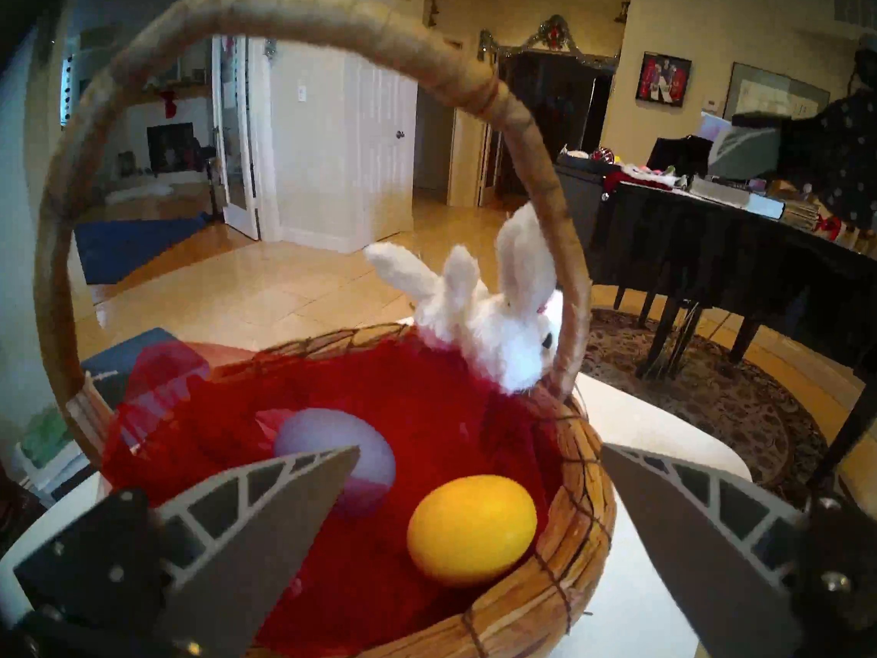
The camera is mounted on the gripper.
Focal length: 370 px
[request] Does the yellow egg at (471,528) fit in 8 cm of space side to side? (yes/no)
[reply] yes
